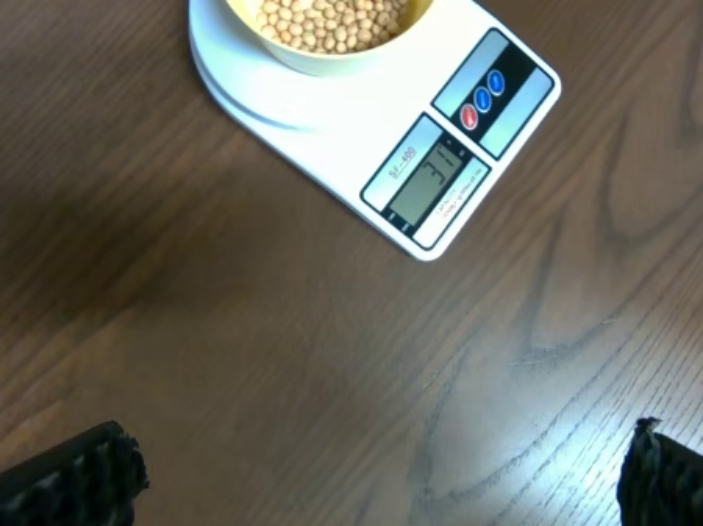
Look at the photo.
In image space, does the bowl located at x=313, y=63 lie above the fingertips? Yes.
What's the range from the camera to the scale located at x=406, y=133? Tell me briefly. Somewhere near 308 mm.
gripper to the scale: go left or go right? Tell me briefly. From what I can see, right.
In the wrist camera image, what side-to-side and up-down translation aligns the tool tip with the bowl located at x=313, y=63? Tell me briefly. Approximately 37 mm left and 59 mm up.
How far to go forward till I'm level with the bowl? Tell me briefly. Close to 213 mm.
